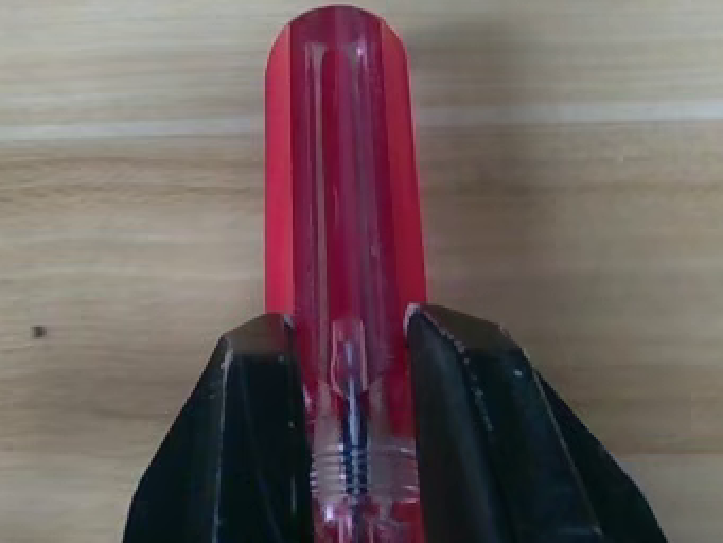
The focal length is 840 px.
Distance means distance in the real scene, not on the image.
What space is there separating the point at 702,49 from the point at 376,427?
96 millimetres

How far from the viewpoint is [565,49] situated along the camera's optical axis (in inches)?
5.98

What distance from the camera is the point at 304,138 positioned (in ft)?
0.379

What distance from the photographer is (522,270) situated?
0.443 ft

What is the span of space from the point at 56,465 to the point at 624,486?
0.084 metres

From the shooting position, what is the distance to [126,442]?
124mm

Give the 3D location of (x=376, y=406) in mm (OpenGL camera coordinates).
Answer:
(2, -17, -104)

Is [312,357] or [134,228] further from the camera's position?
[134,228]

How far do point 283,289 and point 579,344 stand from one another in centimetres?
4.8

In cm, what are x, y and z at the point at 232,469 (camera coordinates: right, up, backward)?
(-1.1, -1.7, -7.1)

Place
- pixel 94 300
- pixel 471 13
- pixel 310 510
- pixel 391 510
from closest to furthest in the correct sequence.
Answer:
pixel 310 510 → pixel 391 510 → pixel 94 300 → pixel 471 13

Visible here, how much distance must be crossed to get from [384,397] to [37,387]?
0.058 m

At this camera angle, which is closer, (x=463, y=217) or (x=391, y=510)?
(x=391, y=510)

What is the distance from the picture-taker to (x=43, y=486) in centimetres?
12.0

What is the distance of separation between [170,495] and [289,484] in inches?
0.40

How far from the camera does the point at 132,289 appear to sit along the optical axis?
133 mm

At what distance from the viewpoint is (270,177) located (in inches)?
4.65

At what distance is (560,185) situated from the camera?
141mm

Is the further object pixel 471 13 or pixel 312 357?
pixel 471 13

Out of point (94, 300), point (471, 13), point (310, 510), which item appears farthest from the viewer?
point (471, 13)

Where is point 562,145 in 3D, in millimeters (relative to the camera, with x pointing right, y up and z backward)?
(34, 21, -144)

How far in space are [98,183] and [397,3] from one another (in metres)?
0.064

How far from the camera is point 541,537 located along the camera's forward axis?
6.7 centimetres
